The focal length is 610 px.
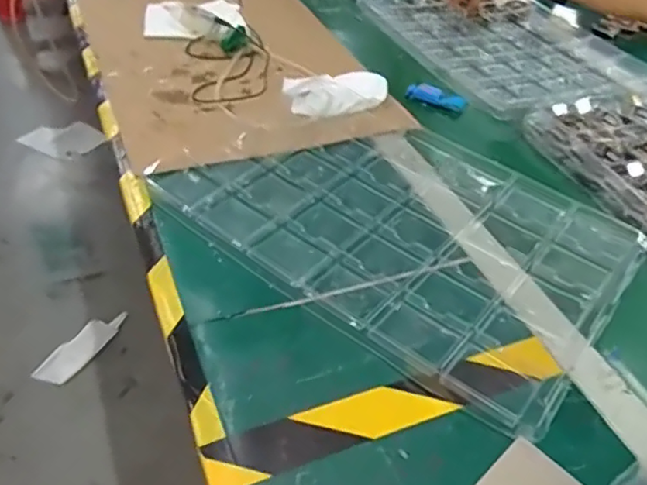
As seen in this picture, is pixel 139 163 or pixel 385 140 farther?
pixel 385 140

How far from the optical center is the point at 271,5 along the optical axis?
1009mm

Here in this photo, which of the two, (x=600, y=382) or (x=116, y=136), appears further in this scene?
(x=116, y=136)

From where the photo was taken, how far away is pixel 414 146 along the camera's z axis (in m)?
0.722

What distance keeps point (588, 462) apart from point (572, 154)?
1.357 ft

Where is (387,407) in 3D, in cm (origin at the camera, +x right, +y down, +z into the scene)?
(5.0, 12.7, 46.7)

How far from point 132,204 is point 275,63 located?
1.077 ft

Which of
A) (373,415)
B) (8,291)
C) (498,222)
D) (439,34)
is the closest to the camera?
(373,415)

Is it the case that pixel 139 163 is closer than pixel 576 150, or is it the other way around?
pixel 139 163

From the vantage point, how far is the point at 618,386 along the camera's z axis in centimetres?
49.6

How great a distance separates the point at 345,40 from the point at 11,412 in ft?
3.322

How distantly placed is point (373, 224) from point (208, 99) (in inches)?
11.99

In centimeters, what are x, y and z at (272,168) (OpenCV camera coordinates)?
(-5.6, -8.1, 66.4)

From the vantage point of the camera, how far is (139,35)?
914mm

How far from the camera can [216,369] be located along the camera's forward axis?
1.564ft

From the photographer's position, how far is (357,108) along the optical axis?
0.773 m

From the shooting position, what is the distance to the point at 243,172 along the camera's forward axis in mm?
655

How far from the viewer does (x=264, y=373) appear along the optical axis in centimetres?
47.7

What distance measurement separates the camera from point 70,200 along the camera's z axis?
1730 millimetres

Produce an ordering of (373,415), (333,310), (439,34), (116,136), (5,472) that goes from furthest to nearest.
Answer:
(5,472) > (439,34) > (116,136) > (333,310) > (373,415)

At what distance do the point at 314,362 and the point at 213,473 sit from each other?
0.117 m

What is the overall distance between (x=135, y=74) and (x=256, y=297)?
44.4 centimetres

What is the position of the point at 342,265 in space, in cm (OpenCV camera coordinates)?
(1.8, 2.1, 56.6)
